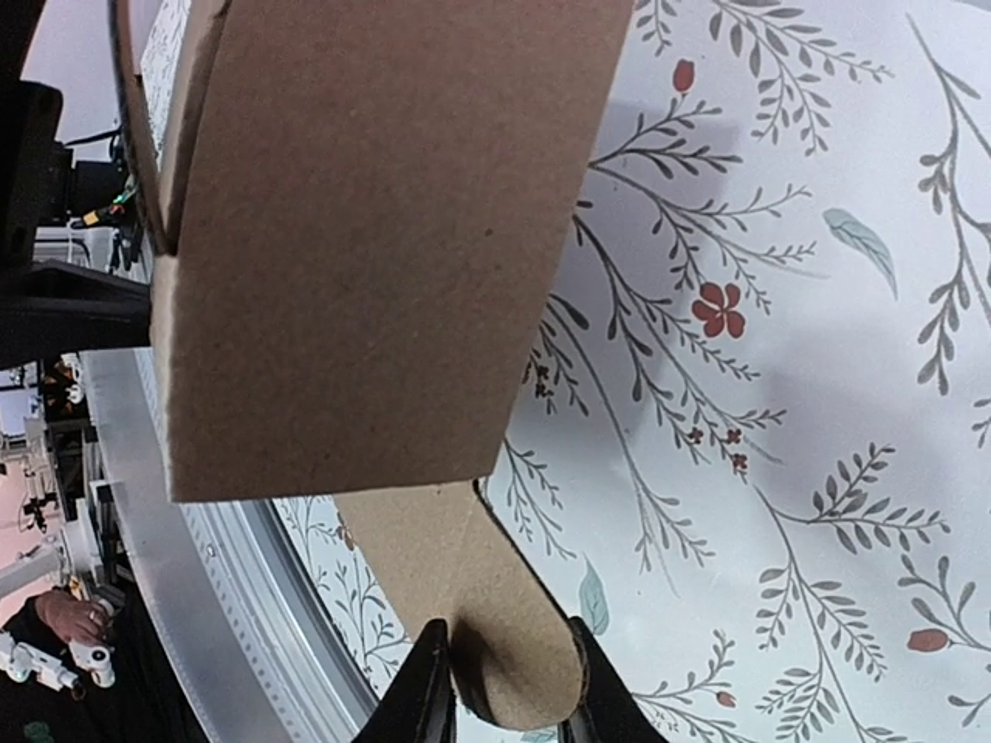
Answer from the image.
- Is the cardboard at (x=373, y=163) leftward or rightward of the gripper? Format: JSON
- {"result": "left"}
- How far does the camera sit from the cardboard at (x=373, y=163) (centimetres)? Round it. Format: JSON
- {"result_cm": 5}
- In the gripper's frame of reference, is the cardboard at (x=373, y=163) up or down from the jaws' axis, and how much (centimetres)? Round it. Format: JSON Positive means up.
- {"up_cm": 8}
